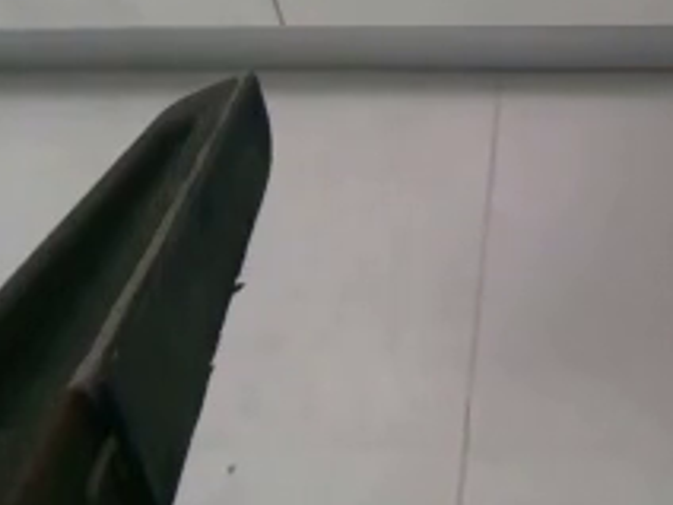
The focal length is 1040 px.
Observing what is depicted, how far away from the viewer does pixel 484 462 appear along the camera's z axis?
0.729m

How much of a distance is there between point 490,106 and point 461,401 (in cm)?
28.3

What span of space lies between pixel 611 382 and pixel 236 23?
419 millimetres

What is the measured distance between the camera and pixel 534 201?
84.2cm

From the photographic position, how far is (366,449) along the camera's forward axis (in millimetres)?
755

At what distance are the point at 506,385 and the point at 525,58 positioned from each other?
0.318 metres

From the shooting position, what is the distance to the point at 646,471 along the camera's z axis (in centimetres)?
69.9

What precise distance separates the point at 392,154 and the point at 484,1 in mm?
163

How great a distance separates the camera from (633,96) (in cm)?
88.4

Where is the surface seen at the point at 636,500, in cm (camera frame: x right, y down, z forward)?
(20.2, 16.9, 68.9)

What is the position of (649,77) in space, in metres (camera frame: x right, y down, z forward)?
(0.278, -0.155, 0.892)

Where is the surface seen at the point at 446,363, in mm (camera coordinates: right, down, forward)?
(83, 83, 778)

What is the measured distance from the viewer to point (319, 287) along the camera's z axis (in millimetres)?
840

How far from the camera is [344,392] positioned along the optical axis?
2.569 feet

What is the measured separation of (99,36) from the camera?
38.12 inches

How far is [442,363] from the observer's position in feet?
2.555

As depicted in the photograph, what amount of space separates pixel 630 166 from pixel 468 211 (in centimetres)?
14.1

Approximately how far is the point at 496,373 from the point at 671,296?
146 millimetres
